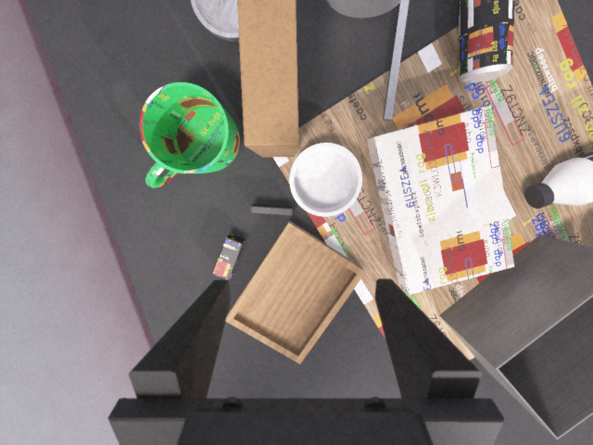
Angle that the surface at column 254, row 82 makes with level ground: 0°
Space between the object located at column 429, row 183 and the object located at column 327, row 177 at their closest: 2.4 cm
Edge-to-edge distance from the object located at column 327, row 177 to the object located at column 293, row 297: 2.6 cm
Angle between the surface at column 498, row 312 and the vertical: 0°
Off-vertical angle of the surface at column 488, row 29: 63°
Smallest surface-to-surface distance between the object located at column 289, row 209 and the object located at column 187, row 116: 5.8 cm
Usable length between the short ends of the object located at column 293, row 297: 14.2 cm
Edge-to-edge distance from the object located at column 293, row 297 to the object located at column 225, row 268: 2.4 cm
